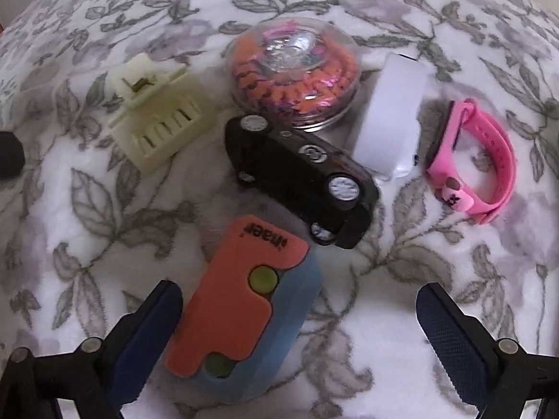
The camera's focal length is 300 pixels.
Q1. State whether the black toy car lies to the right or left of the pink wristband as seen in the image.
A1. left

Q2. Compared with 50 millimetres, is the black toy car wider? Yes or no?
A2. no

